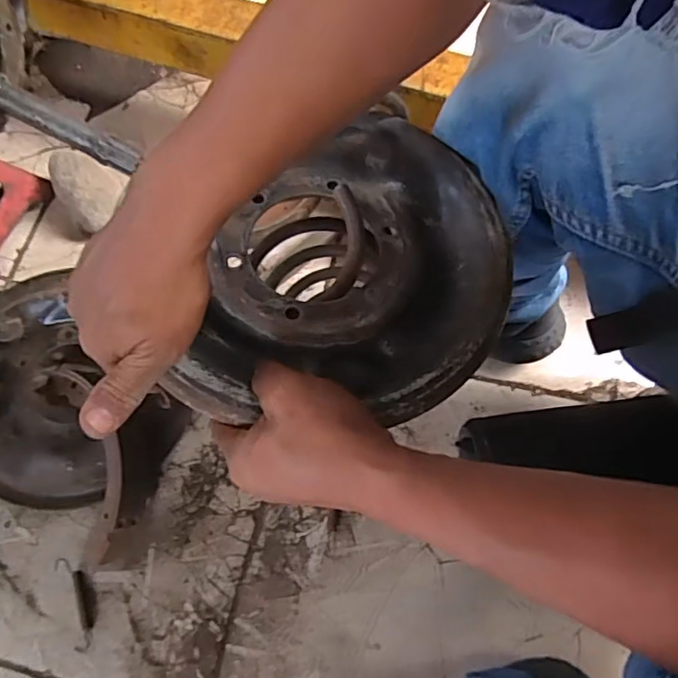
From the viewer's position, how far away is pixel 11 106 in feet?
1.661

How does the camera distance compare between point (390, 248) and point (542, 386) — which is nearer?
point (390, 248)

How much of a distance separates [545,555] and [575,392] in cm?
44.4

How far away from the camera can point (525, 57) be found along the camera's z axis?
306 mm

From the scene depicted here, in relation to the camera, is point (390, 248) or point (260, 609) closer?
point (390, 248)

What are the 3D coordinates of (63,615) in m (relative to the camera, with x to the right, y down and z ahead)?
(-0.284, 0.286, 0.595)

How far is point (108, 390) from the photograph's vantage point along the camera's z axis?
1.001 ft

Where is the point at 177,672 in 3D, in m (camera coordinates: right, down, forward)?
(-0.161, 0.332, 0.574)

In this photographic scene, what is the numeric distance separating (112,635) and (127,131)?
65.8cm

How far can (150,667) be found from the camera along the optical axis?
576 mm

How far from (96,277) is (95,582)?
0.429 meters

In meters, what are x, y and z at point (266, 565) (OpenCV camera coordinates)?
(-0.077, 0.239, 0.610)

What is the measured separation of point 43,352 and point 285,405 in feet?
1.540

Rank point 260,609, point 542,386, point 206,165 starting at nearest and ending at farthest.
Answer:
point 206,165 < point 260,609 < point 542,386

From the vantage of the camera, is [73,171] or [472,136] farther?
[73,171]

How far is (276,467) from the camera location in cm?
30.3

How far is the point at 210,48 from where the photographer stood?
68.8 centimetres

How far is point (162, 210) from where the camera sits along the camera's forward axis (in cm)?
29.6

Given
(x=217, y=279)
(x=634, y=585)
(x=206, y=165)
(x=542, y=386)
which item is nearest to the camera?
(x=634, y=585)

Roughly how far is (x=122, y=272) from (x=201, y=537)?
40.9cm

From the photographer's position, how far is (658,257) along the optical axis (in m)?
0.340

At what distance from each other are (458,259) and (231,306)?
0.168m

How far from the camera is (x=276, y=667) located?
57.5 centimetres
